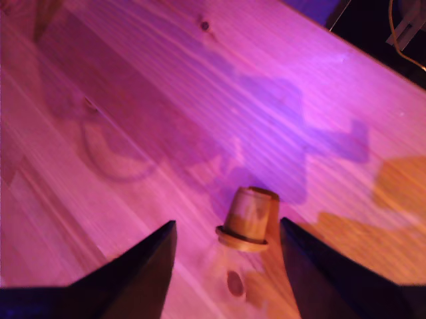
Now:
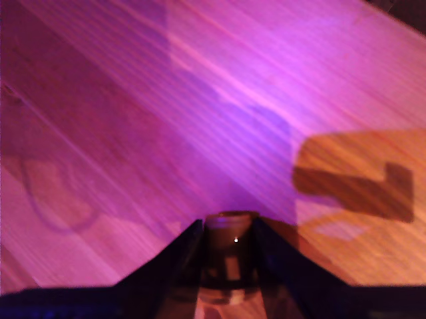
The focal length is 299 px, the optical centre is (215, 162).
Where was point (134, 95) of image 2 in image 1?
[182, 109]
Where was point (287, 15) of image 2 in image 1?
[295, 54]
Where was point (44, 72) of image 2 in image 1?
[116, 90]
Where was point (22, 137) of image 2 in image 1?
[97, 138]
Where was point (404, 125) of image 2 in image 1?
[378, 136]
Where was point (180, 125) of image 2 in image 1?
[215, 131]
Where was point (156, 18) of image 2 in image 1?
[200, 54]
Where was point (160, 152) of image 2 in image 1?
[199, 151]
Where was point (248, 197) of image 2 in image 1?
[263, 186]
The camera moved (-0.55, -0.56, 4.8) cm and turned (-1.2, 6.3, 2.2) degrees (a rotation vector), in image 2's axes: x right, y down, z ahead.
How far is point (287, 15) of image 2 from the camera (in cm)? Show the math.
In image 1: (295, 54)
Lens distortion: small
With the camera's turn undone = (295, 54) rotated by (1.2, -6.3, -2.2) degrees = (257, 47)
Shift in y = 47 - 15 = 32 px
Pixels from centre = 47 - 162 = -115 px
Depth = (focal length * move down - pixels from centre * move ahead) / shift = (299 * (-0.56) - (-115) * 4.8) / 32 = (-167.44 - (-552)) / 32 = 384.56 / 32 = 12.0 cm
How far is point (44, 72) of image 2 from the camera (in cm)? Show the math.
In image 1: (116, 90)
Lens distortion: small
With the camera's turn undone = (116, 90) rotated by (1.2, -6.3, -2.2) degrees = (74, 85)
Shift in x = 74 - 44 = 30 px
Pixels from centre = 74 - 215 = -141 px
Depth = (focal length * move right - pixels from centre * move ahead) / shift = (299 * (-0.55) - (-141) * 4.8) / 30 = (-164.45 - (-676.8)) / 30 = 512.35 / 30 = 17.1 cm
